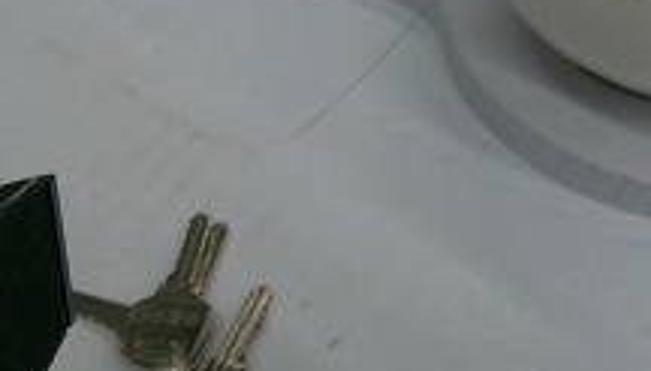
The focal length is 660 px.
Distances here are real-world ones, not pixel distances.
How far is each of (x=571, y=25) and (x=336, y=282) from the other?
4.02 inches

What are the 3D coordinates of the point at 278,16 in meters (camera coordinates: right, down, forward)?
(-0.020, -0.072, 0.279)

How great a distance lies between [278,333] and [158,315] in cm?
3.5

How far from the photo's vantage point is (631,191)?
0.679ft

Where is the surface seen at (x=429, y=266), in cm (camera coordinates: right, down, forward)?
(3.2, 2.5, 20.2)

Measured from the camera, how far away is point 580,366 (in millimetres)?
181

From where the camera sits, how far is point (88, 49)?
0.272m

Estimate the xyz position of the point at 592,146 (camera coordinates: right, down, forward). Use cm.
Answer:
(8.5, -1.3, 21.2)

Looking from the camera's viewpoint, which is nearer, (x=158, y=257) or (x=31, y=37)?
(x=158, y=257)

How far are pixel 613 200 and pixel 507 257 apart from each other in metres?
0.041

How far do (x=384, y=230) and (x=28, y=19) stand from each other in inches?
7.53

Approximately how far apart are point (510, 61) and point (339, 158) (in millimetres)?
71

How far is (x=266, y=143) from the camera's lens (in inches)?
9.29

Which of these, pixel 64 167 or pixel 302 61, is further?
pixel 302 61

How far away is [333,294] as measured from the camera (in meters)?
0.198

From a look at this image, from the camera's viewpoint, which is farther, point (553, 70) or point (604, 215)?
point (553, 70)

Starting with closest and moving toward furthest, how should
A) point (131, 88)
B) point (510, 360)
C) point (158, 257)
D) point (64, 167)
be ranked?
1. point (510, 360)
2. point (158, 257)
3. point (64, 167)
4. point (131, 88)

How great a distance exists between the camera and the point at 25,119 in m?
0.248

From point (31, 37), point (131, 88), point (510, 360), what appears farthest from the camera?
point (31, 37)

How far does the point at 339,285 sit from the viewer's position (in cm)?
20.0

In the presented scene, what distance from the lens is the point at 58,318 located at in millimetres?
89

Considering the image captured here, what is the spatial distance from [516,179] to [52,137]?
0.552ft

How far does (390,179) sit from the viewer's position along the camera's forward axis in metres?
0.223
